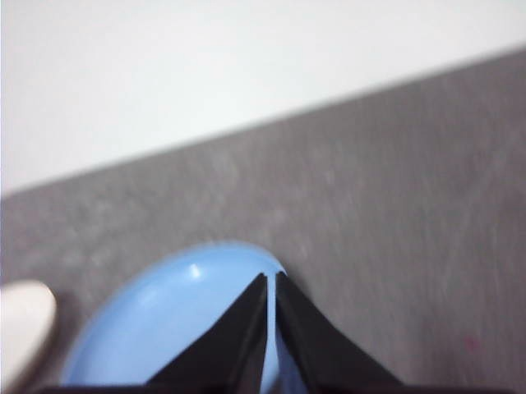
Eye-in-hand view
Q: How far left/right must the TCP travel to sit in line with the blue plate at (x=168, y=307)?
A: 9.7 cm to the left.
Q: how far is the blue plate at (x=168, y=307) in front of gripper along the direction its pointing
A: About 19.1 cm.
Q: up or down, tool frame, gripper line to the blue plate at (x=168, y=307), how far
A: 15.8 cm down.
